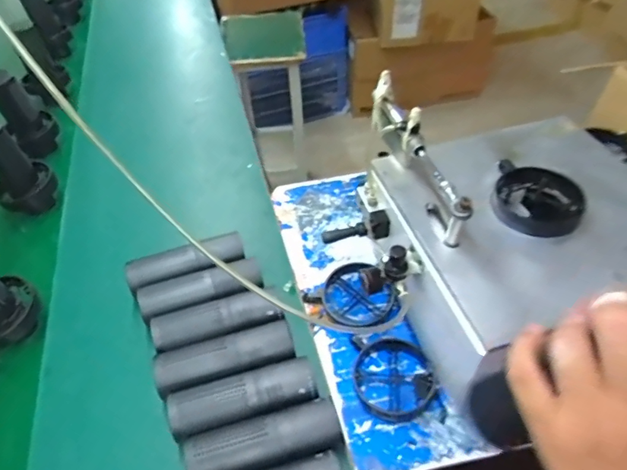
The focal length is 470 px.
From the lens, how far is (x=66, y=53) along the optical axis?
128.5cm

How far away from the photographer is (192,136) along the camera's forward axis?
97.5 centimetres

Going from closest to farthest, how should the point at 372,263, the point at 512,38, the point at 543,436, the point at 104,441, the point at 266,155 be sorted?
the point at 543,436, the point at 104,441, the point at 372,263, the point at 266,155, the point at 512,38

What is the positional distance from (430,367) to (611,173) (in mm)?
338

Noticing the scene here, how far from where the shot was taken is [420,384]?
58.0 cm

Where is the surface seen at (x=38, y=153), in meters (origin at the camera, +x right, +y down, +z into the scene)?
(-0.525, -0.155, 0.900)

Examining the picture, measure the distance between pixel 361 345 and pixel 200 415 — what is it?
0.717 feet

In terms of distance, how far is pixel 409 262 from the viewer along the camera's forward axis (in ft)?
1.816

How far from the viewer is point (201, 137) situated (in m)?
0.962

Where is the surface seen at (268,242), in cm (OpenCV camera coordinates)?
(-7.8, 1.3, 82.5)

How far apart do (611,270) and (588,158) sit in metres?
0.195

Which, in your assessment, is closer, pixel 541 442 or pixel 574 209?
pixel 541 442

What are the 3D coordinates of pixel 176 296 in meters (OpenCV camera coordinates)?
(-0.180, 0.081, 0.619)

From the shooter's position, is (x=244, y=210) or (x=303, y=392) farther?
(x=244, y=210)

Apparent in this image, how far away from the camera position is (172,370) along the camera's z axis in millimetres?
548

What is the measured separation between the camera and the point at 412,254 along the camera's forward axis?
0.548m

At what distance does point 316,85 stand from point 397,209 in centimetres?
163.3

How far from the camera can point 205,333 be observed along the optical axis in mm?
575

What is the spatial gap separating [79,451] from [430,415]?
436 millimetres

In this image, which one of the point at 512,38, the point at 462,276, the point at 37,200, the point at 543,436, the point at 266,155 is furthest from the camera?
the point at 512,38

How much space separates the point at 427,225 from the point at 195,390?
0.327 meters

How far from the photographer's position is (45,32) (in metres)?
1.216

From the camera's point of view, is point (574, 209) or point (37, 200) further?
point (37, 200)
